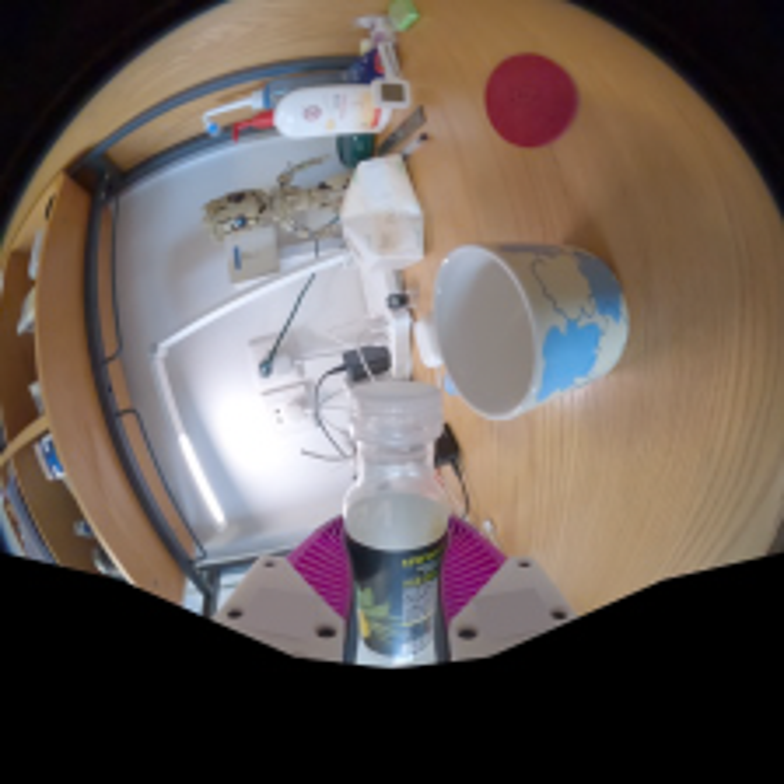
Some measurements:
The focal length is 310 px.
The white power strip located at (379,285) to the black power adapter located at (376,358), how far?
Straight line: 4.2 inches.
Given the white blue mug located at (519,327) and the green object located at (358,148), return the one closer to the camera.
The white blue mug is closer.
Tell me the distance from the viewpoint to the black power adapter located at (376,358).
Close to 17.4 inches.
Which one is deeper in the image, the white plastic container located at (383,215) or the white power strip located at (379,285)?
Looks like the white power strip.
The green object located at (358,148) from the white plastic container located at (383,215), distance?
My estimate is 7.0 inches.
